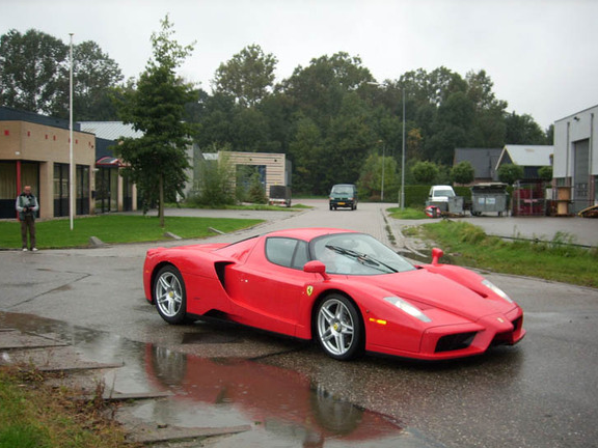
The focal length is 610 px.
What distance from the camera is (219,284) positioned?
691 cm

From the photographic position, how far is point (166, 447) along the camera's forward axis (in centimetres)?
376

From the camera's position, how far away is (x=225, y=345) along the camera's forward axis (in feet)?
21.5

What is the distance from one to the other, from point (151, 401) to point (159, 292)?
3.15 metres

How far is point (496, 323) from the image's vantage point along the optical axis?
574cm

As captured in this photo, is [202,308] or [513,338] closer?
[513,338]

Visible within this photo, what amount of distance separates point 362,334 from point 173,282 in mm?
2837

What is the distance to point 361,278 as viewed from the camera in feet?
20.1

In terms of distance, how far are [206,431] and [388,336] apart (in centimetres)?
208

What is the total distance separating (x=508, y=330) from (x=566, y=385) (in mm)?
739

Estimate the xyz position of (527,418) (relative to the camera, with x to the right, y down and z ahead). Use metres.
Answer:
(1.65, 1.40, 4.40)

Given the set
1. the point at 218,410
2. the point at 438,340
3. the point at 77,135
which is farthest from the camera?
the point at 77,135

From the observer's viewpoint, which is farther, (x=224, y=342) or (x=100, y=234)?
(x=100, y=234)

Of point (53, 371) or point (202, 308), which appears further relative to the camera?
point (202, 308)

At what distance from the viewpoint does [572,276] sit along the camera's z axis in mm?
11951

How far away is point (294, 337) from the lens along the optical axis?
6.18 meters

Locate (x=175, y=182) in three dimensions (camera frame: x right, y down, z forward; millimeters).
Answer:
(-5693, -1945, 27994)

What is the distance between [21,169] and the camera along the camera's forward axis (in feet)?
94.0

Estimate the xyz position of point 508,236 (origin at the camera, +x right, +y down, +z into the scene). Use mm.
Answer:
(6402, 398, 18679)

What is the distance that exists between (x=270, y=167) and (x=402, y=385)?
6460cm

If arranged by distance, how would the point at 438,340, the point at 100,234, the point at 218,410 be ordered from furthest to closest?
1. the point at 100,234
2. the point at 438,340
3. the point at 218,410

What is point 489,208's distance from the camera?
119ft

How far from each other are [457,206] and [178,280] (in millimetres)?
31591
